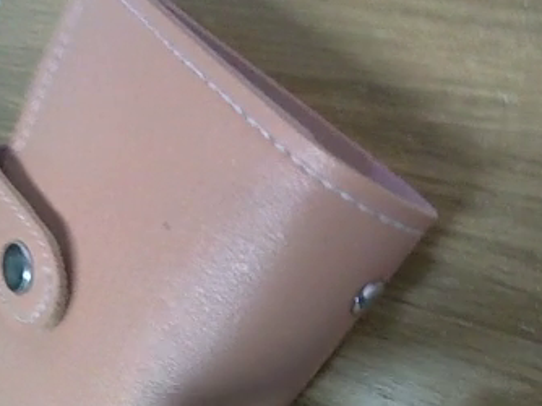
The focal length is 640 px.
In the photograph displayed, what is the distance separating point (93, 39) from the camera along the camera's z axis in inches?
4.42

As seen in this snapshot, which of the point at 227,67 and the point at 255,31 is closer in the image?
the point at 227,67

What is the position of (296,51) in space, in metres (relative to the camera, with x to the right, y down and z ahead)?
(0.004, -0.026, 0.115)

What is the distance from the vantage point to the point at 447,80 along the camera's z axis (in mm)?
101

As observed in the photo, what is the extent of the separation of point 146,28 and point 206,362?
5.4cm

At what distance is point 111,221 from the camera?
106 mm

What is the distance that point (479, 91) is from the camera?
9.9 cm

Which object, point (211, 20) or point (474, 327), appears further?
point (211, 20)

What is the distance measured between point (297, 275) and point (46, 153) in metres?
0.058

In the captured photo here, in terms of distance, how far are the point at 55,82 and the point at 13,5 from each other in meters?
0.047

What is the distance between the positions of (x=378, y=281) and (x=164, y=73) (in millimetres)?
46

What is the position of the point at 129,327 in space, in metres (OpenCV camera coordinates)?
(-0.023, 0.020, 0.102)

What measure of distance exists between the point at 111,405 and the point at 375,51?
0.242 feet

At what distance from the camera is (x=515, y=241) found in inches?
3.73

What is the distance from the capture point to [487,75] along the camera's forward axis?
98 mm

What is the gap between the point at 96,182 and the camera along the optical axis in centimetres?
10.9

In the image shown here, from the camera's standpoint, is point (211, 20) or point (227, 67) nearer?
point (227, 67)

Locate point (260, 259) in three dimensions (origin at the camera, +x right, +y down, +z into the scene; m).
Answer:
(-0.002, 0.008, 0.090)

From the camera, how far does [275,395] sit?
10.0 centimetres

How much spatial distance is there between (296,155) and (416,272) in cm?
3.1

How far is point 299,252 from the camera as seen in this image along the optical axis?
89mm
